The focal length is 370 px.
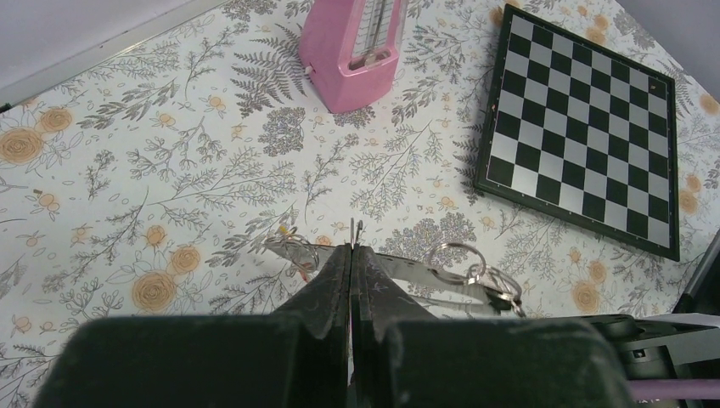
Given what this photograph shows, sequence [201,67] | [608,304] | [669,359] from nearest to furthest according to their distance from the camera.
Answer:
[669,359]
[201,67]
[608,304]

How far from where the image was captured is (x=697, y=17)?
0.61 m

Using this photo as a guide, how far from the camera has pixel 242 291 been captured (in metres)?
0.38

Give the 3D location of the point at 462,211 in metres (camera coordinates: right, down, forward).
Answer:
(0.127, 0.004, 0.462)

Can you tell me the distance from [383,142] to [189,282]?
0.898 ft

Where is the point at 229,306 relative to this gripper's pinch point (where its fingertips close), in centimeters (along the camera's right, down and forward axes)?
(-13.2, 8.1, 22.0)

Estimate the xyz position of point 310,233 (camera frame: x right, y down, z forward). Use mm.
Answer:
(-58, 28, 410)

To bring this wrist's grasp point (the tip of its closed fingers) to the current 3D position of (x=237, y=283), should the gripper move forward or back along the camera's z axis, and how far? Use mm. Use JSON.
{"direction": "forward", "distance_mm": 228}

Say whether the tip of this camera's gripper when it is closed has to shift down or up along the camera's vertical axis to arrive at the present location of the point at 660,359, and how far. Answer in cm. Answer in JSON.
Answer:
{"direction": "down", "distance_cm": 4.4}

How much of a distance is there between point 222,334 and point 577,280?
0.54 m

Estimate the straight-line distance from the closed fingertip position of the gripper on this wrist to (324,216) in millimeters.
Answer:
273

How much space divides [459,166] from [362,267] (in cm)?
39.5

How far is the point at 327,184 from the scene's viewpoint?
16.95 inches

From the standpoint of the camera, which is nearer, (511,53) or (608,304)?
(608,304)

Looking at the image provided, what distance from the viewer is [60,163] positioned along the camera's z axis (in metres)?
0.37

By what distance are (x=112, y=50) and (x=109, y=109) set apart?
0.07m

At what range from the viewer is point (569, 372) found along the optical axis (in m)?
0.03

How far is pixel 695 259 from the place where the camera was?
53.0 centimetres

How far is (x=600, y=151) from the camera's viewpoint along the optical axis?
516mm

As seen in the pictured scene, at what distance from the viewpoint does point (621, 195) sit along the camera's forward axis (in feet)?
1.65

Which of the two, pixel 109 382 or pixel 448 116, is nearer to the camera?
pixel 109 382

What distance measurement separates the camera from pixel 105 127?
0.39 meters

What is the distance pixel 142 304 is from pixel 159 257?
0.05m

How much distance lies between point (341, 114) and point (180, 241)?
239 mm

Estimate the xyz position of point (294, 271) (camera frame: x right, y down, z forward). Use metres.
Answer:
(-0.073, 0.069, 0.394)

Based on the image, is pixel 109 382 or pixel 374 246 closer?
pixel 109 382

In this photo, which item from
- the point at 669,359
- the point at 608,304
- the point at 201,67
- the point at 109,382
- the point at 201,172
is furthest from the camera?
the point at 608,304
